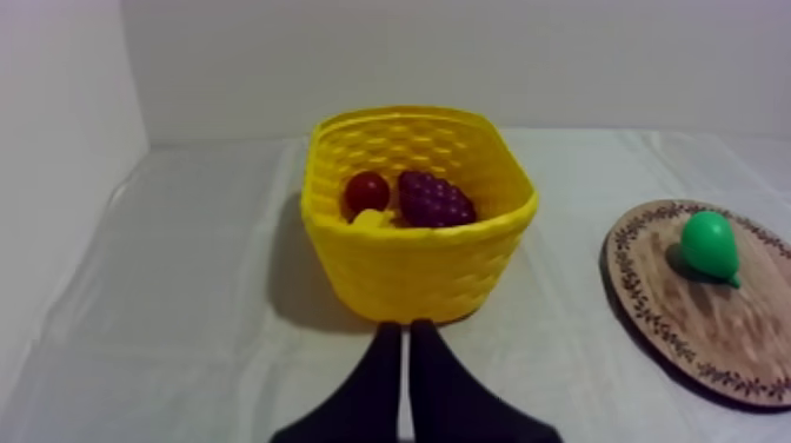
can you tell me if the small red fruit at column 366, row 194 is down or up from the round wooden board at column 715, row 326 in the picture?
Answer: Up.
Does the small red fruit at column 366, row 194 measure under 11 centimeters across?
Answer: Yes.
Going from the yellow basket at column 410, row 272 to the green toy pear at column 710, row 255, what are the camera-frame left/right, up/down and forward/back distances? Roughly is fine.
Answer: Right by 32 centimeters, then up by 0 centimeters, then forward by 6 centimeters.
In this wrist-camera shot, is the round wooden board at column 715, row 326 to the right or the left of the yellow basket at column 410, row 272?
Answer: Right.
